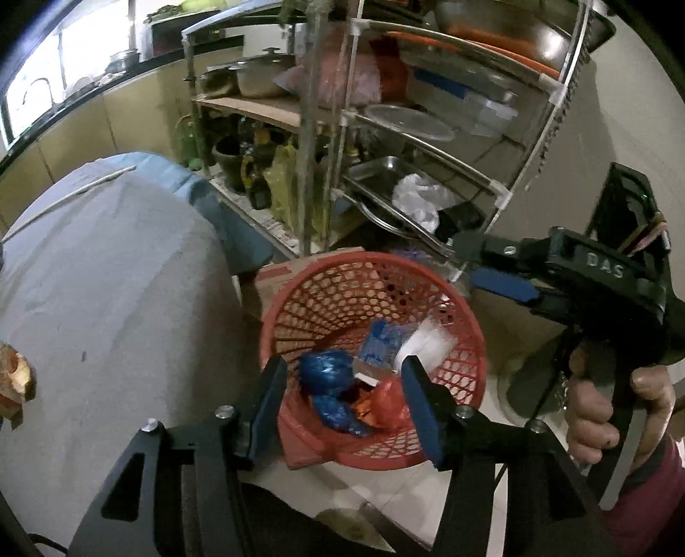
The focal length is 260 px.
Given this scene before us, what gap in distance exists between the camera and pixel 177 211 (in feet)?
0.78

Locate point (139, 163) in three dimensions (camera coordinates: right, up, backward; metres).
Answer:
(-0.362, 0.234, -0.321)

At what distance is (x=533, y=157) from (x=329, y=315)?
0.37 metres

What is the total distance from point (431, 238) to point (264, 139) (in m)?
0.58

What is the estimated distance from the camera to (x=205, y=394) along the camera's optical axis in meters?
0.18

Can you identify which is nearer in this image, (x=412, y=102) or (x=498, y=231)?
(x=412, y=102)

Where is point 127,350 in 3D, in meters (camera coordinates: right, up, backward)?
(-0.180, -0.047, -0.163)

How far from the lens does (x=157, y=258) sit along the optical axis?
0.691ft

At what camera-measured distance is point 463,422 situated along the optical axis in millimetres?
69

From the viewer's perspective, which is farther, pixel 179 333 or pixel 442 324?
pixel 442 324

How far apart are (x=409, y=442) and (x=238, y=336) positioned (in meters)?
0.21

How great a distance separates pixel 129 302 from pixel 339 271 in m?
0.24

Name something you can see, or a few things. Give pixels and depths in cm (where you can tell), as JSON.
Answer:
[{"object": "basket among blue wrappers", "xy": [328, 377], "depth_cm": 30.1}, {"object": "red mesh basket", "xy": [364, 258]}, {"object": "red bag", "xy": [388, 405], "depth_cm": 27.2}, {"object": "white bag", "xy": [422, 343]}, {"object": "cardboard box", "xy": [291, 274]}, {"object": "grey-clothed table", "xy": [107, 300]}]

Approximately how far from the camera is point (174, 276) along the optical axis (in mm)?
202

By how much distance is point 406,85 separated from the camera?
0.50m

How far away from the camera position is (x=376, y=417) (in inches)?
11.05

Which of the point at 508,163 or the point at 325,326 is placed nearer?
the point at 325,326

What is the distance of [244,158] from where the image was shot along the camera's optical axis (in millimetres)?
702
